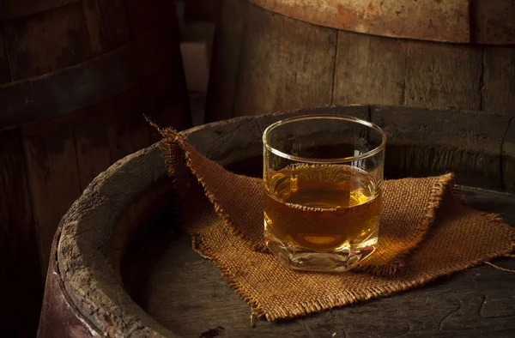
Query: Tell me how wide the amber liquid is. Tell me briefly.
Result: The breadth of the amber liquid is about 7.4 cm.
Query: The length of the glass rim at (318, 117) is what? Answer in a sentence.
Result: Physically, the glass rim at (318, 117) is about 8.5 cm in length.
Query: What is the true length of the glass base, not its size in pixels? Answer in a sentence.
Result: At full length, the glass base measures close to 6.4 cm.
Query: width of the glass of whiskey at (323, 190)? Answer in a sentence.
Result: The real-world width of the glass of whiskey at (323, 190) is close to 7.5 cm.
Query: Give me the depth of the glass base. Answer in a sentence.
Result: By my estimate, the glass base is 74.8 cm from the camera.
